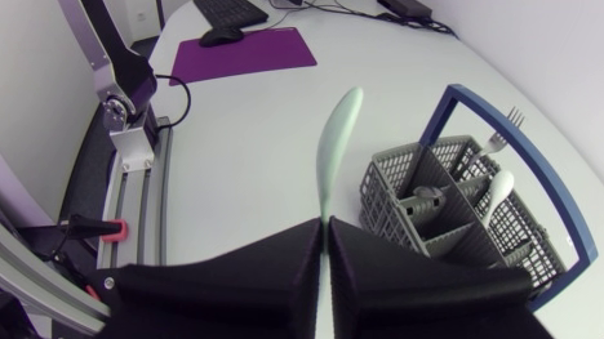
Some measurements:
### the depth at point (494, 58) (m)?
0.719 m.

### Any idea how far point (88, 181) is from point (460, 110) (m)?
The distance is about 1.764 m.

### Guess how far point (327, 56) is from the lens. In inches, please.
27.2 in or so.

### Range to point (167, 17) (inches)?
It's roughly 89.5 in from the lens.

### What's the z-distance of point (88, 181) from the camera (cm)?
I'd estimate 135.0 cm.

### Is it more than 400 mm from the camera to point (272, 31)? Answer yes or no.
yes

